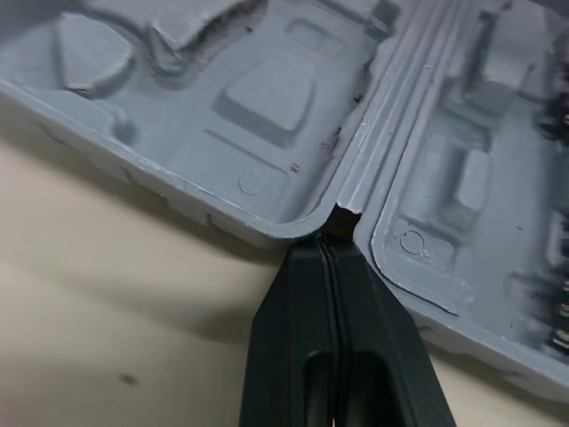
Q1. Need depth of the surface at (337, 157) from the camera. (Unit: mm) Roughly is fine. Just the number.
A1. 95

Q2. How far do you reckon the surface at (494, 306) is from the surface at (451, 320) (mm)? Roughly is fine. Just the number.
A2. 29

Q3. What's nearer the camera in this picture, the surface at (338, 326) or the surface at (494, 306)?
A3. surface at (338, 326)

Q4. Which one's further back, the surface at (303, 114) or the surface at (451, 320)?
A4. surface at (303, 114)

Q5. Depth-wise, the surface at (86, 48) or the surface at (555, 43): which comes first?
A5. surface at (86, 48)

